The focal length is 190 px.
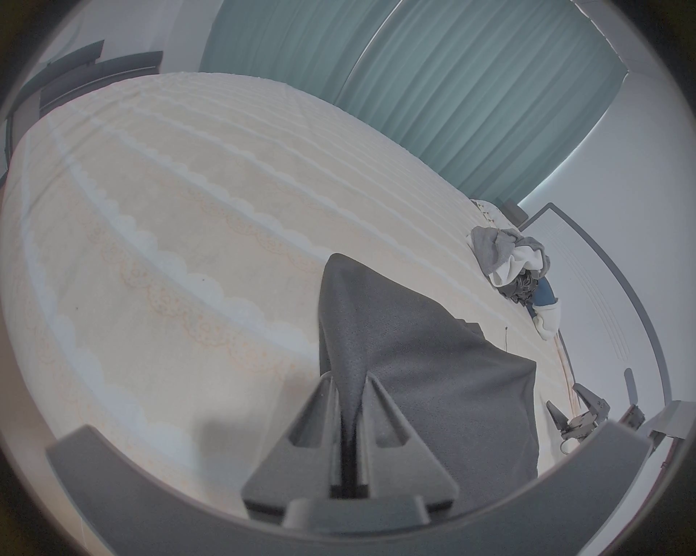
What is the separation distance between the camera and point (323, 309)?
0.398 feet

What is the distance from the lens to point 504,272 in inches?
12.82

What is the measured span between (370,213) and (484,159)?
160.5cm

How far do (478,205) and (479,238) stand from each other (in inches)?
37.16

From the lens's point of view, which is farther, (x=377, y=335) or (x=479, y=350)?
(x=479, y=350)

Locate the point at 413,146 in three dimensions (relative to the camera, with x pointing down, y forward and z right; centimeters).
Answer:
(-101.8, 121.8, 50.9)

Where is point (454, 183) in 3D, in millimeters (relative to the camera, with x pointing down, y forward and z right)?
(-785, 1333, 884)

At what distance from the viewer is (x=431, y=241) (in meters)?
0.28

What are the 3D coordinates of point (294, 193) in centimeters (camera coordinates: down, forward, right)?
(-8.9, 18.2, -5.6)

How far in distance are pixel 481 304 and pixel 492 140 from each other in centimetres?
156.8

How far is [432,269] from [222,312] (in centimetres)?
22.8

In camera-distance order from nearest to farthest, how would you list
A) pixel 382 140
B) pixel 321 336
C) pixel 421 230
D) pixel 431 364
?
pixel 321 336 → pixel 431 364 → pixel 421 230 → pixel 382 140

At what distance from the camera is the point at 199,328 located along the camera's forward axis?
0.08 metres

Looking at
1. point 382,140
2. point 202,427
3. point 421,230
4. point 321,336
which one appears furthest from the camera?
point 382,140

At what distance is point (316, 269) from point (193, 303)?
0.09 metres

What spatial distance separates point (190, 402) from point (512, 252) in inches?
21.13

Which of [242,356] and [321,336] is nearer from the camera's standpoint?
[242,356]

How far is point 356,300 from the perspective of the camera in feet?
0.44

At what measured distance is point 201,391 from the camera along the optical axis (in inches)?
2.61

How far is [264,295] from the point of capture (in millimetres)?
111

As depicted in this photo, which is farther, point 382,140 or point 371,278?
point 382,140

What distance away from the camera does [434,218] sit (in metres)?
0.36

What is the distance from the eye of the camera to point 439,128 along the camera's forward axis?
1070mm
